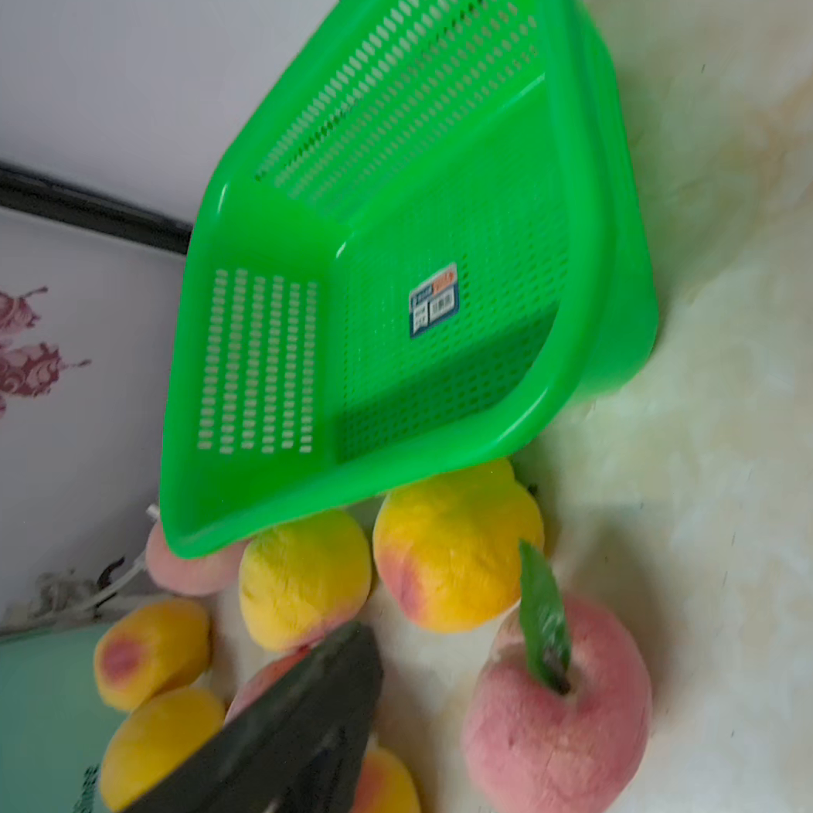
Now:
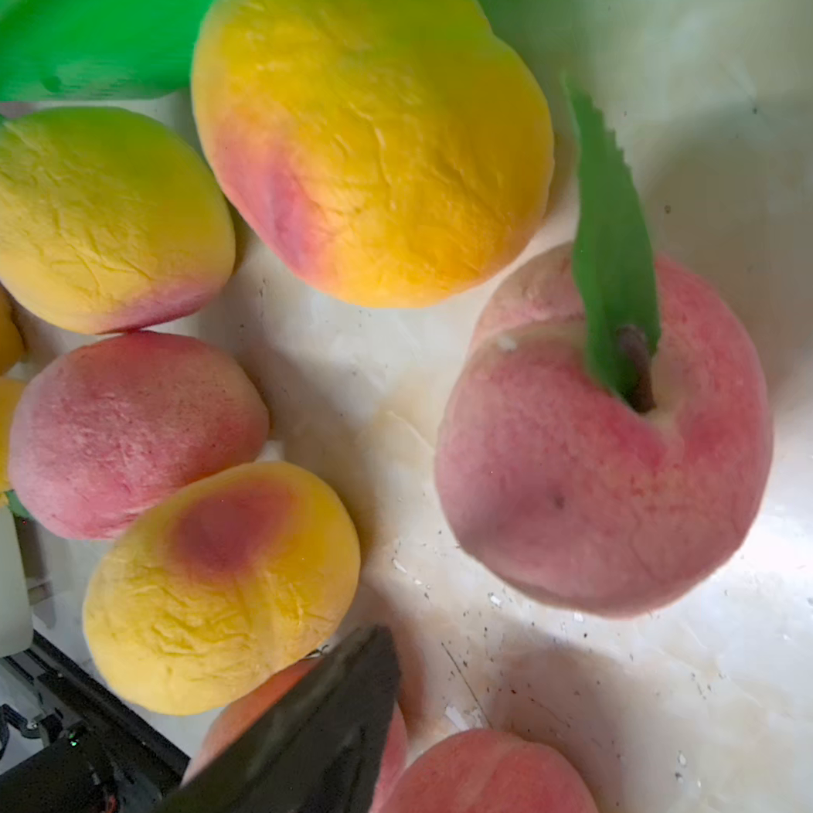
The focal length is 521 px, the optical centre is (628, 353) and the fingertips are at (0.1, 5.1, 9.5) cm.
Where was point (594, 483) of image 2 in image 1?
[528, 732]
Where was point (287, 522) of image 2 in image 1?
[376, 796]
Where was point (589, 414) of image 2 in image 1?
[528, 695]
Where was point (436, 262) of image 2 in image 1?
[475, 608]
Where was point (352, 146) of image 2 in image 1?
[439, 557]
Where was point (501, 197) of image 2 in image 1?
[508, 570]
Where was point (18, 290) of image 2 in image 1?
[253, 626]
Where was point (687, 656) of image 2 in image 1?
out of view
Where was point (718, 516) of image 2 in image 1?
[597, 755]
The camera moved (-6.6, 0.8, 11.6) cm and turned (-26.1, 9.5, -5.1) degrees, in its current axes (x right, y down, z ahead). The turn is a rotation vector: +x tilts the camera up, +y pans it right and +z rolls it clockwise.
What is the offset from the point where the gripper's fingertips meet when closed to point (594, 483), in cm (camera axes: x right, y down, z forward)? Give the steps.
Match in image 1: (528, 732)
Lens distortion: small
With the camera's turn undone = (528, 732) rotated by (26.1, -9.5, 5.1) degrees = (441, 441)
Shift in x = 441 - 594 = -153 px
Pixels from centre = 441 - 628 = -187 px
Depth = (focal length * move right - pixels from centre * move ahead) / shift = (521 * (-6.6) - (-187) * 11.6) / (-153) = (-3438.6 - (-2169.2)) / (-153) = -1269.4 / (-153) = 8.3 cm
Right of the camera: about -0.5 cm
Down from the camera: about 1.9 cm
Offset = (right, down, depth) - fingertips = (-0.5, 1.9, 8.3) - (0.1, 5.1, 9.5) = (-0.6, -3.2, -1.2) cm
Between the fingers? no
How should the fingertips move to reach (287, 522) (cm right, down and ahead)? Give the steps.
Match in image 1: (376, 796)
Lens distortion: small, but non-square pixels can throw off triangulation
Depth by eye: about 18.4 cm
Right of the camera: about -12.1 cm
Down from the camera: about 5.6 cm
Offset = (right, down, depth) - fingertips = (-12.1, 5.6, 18.4) - (0.1, 5.1, 9.5) = (-12.2, 0.5, 8.9) cm
Between the fingers? no
